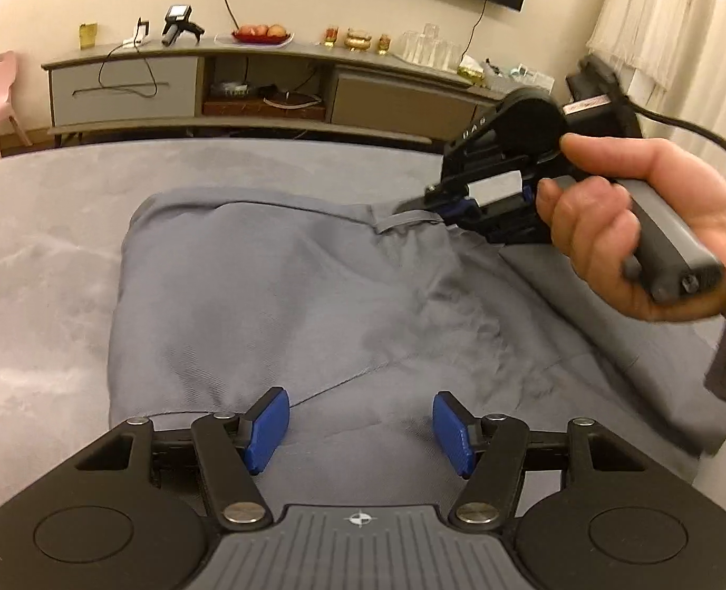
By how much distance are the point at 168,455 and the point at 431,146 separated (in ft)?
5.61

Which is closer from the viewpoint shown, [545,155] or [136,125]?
[545,155]

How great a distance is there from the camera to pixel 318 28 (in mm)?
1472

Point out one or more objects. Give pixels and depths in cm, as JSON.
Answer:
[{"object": "sideboard", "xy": [238, 84], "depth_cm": 139.7}]

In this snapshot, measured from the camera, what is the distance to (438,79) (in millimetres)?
1414

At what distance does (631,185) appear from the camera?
0.541ft

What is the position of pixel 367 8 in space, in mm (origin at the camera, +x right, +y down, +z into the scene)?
(23, -1283, 1437)

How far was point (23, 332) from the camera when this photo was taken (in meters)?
0.15

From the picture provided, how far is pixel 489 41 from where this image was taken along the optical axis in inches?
63.54

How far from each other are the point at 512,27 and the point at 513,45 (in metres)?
0.10

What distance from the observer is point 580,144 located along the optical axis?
0.17 m

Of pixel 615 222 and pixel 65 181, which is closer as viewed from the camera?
pixel 615 222

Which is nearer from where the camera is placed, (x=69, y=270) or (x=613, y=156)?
(x=613, y=156)

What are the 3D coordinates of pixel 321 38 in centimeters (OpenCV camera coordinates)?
(-18.2, -114.9, 150.6)

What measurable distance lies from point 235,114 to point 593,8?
1989 mm

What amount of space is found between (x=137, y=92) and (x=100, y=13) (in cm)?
61.3

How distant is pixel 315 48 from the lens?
1.40 m

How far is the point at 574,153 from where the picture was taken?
0.17 m
